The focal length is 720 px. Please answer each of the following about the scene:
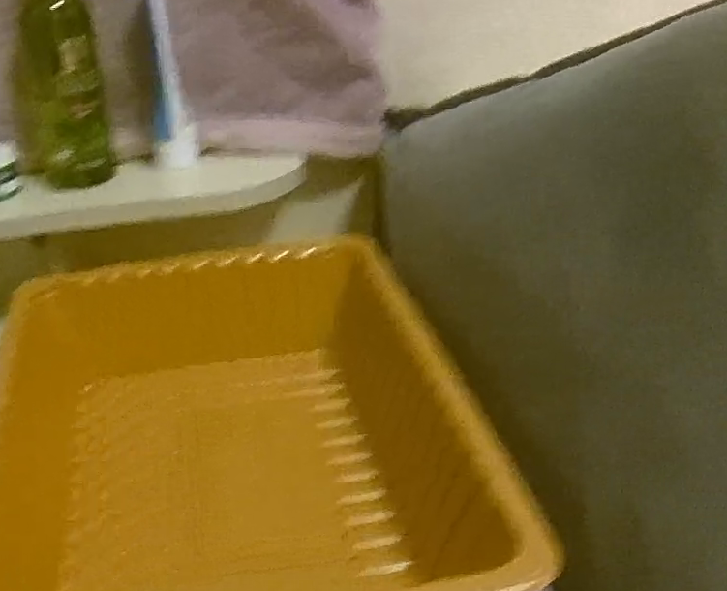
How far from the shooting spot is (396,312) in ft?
1.227

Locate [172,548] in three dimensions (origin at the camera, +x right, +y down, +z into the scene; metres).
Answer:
(-0.087, 0.116, 0.309)

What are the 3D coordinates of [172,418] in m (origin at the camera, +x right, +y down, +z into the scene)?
(-0.107, 0.068, 0.391)

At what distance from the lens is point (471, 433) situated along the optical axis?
29.2 centimetres

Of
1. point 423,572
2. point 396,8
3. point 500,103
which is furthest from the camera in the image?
point 396,8

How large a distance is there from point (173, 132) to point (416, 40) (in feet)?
0.654

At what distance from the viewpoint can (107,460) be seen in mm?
357

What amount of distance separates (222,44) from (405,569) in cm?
34.7

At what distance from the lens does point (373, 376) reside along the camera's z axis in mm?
384

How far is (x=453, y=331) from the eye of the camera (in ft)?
1.263

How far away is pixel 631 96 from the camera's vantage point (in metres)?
0.294

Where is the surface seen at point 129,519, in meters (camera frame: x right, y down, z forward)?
(-0.112, 0.107, 0.323)

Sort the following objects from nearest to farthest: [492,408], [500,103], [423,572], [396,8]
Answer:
[423,572] → [492,408] → [500,103] → [396,8]

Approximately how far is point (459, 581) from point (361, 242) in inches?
9.97

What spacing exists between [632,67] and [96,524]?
33.3 centimetres

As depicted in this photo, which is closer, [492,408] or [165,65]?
[492,408]

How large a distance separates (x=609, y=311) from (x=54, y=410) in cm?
28.1

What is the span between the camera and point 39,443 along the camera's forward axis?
1.055 feet

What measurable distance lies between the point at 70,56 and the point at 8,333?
180 mm

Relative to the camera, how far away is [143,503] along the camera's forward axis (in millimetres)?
333

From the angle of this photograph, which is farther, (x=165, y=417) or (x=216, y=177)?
(x=216, y=177)

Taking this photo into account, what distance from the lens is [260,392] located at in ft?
1.357

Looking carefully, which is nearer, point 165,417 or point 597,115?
point 597,115
